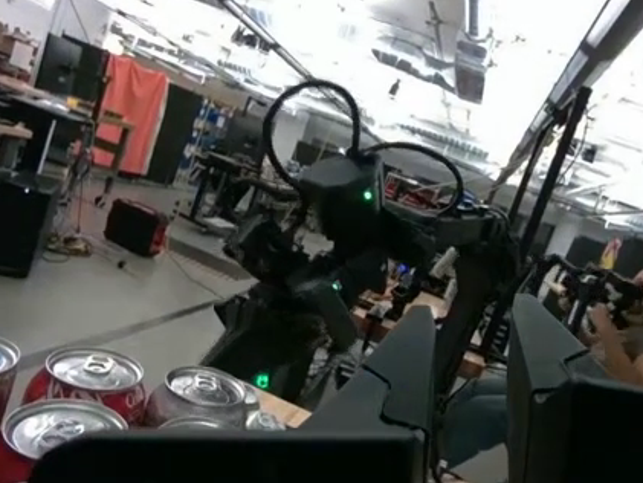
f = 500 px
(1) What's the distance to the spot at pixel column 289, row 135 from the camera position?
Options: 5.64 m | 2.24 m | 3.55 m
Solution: 5.64 m
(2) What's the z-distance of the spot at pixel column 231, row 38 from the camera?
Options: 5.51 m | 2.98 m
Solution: 5.51 m
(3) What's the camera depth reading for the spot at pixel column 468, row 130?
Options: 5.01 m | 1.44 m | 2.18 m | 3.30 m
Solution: 5.01 m
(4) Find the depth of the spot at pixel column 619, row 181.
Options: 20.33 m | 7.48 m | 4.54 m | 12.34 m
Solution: 4.54 m
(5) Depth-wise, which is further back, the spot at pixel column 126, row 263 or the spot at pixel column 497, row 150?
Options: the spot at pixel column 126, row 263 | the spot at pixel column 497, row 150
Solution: the spot at pixel column 497, row 150
